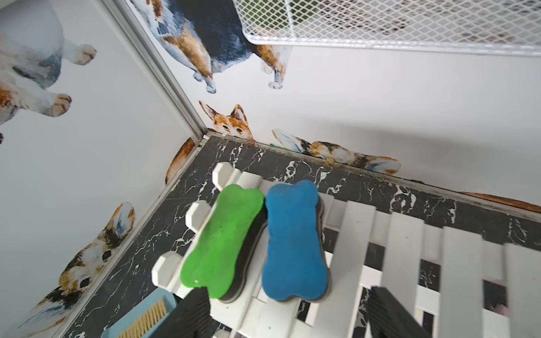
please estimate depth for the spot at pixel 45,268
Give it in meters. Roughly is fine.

0.51 m

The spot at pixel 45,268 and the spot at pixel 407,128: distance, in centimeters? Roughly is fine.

72 cm

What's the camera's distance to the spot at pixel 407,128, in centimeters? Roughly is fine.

40 cm

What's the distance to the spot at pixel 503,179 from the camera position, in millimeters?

378 mm

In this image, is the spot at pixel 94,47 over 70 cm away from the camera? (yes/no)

no

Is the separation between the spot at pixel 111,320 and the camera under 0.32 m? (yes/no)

no

